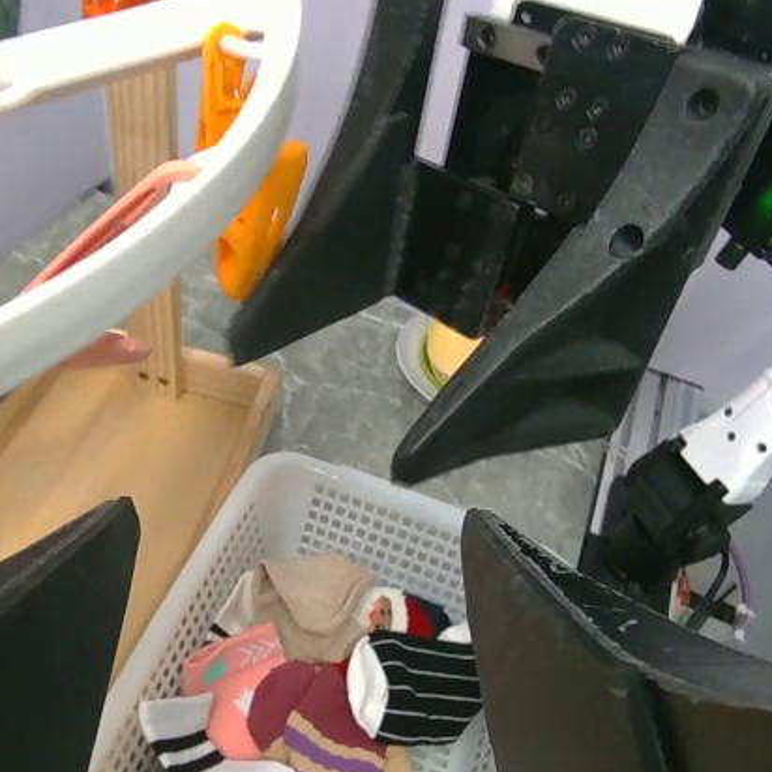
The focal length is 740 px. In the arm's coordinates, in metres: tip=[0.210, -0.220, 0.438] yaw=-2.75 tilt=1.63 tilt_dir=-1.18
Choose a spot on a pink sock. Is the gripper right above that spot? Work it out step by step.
Pink sock: at (231, 666)
Going straight down, the gripper lands: below the picture
Gap right in the picture ≈ -0.020 m
Gap up in the picture ≈ 0.147 m
Picture right, in the arm's axes = (cos(yaw), sin(yaw)) = (cos(-2.75), sin(-2.75)) = (-0.924, -0.382)
Picture up, in the arm's axes = (-sin(yaw), cos(yaw)) = (0.382, -0.924)
Move = gap right · picture right + gap up · picture up = -0.020 · (-0.924, -0.382) + 0.147 · (0.382, -0.924) = (0.075, -0.128) m
New position = tip + move = (0.210, -0.220) + (0.075, -0.128) = (0.285, -0.348) m
Length of the move = √(0.075² + (-0.128)²) = 0.148 m
Lined up (within 0.02 m)? 0.148 ≥ 0.02, so no
